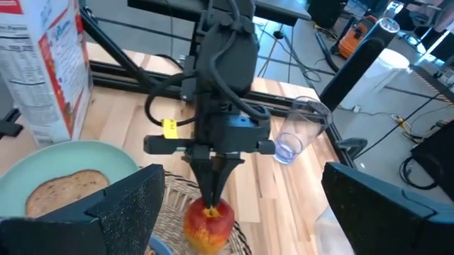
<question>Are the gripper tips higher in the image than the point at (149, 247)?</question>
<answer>Yes</answer>
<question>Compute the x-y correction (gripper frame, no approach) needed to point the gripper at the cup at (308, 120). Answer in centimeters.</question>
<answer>Right 15.1 cm and down 8.5 cm</answer>
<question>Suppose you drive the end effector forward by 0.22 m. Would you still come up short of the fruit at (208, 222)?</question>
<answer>No</answer>
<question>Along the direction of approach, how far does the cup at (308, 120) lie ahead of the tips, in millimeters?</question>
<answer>Roughly 332 mm</answer>
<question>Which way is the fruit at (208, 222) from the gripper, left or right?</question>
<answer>Left</answer>
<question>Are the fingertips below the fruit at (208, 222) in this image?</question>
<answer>No</answer>
